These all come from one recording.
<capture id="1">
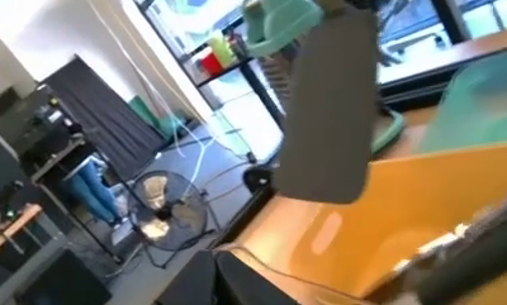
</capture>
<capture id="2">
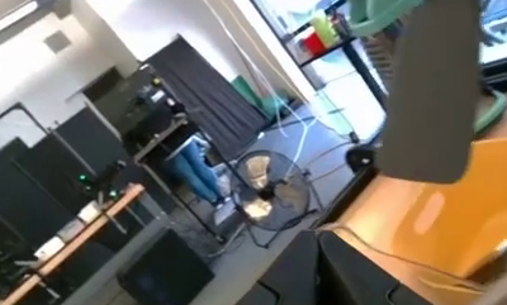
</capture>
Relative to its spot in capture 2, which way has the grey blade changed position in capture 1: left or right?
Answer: Left
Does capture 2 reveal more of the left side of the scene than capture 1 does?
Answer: Yes
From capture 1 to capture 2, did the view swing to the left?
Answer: Yes
